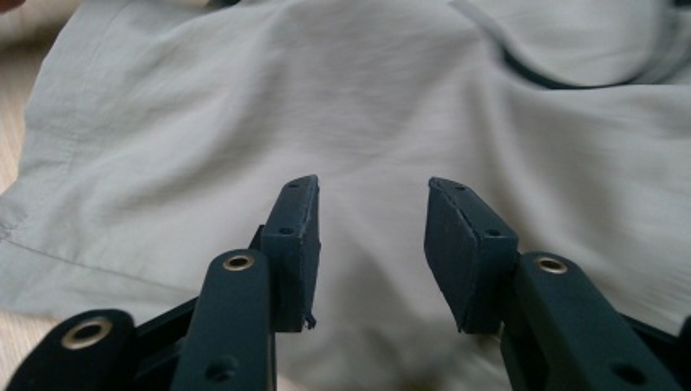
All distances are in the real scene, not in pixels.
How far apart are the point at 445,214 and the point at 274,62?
6.56 inches

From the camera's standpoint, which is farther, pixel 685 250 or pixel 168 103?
pixel 168 103

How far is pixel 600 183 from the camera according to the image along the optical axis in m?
0.167

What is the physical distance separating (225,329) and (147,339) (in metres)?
0.020

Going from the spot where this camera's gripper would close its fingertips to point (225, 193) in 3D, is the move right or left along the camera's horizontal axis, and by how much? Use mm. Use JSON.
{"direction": "left", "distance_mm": 75}

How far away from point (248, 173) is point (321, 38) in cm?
9.6

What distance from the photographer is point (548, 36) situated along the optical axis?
8.03 inches

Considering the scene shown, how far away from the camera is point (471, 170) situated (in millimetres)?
184

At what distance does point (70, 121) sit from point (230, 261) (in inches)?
8.84

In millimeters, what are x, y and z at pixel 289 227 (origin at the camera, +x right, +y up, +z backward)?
(-12, -7, -79)

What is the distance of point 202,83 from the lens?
22.7 cm

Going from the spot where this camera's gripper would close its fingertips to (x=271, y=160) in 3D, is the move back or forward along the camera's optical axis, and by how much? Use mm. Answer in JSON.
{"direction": "forward", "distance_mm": 88}

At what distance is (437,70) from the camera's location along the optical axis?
0.661 feet

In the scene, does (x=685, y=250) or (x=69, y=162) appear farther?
(x=69, y=162)

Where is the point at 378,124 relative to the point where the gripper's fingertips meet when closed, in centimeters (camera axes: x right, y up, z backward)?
(1.0, 4.6, -8.7)

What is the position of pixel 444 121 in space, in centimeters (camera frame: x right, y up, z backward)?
(5.4, 4.0, -19.4)

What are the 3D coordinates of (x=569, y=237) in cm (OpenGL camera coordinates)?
(10.3, -1.9, -16.2)

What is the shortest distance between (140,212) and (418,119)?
0.532ft

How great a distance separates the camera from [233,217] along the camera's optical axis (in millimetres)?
189

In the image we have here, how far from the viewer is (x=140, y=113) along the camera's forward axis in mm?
225

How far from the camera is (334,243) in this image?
175 millimetres

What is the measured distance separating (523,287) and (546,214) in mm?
118

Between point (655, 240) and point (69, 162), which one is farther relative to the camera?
point (69, 162)

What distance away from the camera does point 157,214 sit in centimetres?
19.5

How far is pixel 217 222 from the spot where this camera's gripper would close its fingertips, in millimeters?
109
